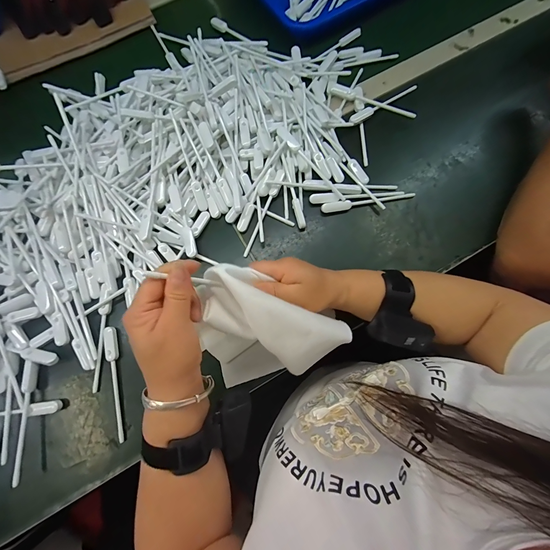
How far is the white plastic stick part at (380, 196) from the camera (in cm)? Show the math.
Edges: (308, 198), (404, 193)
Physical size: about 14.3 cm
Apparent size = sqrt((404 - 308)^2 + (198 - 193)^2) = 96 px
Focal length: about 270 px
Distance from the camera = focal length * physical size / apparent size = 270 * 14.3 / 96 = 40.2 cm
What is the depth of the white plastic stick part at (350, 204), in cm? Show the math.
Edges: (321, 209), (413, 196)
Physical size: about 14.0 cm
Apparent size = sqrt((413 - 321)^2 + (209 - 196)^2) = 93 px
Distance from the camera = focal length * physical size / apparent size = 270 * 14.0 / 93 = 40.6 cm
